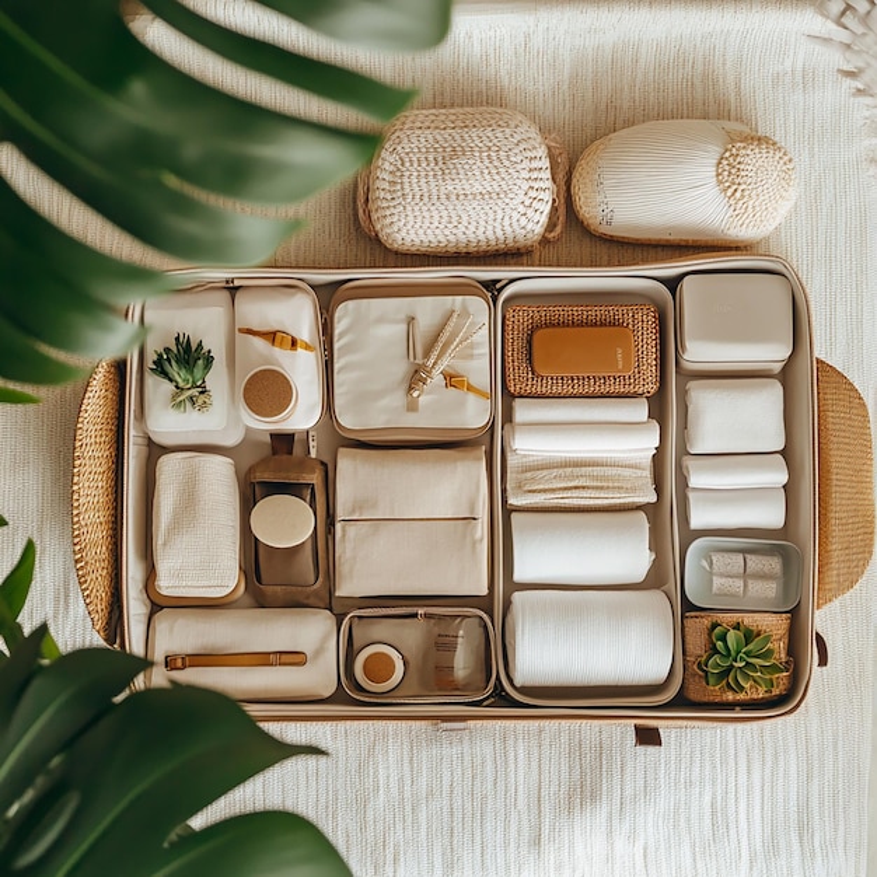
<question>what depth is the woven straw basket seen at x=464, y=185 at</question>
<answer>1.32 m or so.</answer>
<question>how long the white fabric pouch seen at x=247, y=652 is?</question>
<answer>Probably 0.19 m.</answer>
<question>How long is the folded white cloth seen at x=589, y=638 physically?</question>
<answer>close to 0.17 m</answer>
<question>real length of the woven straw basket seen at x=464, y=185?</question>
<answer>0.20 m.</answer>
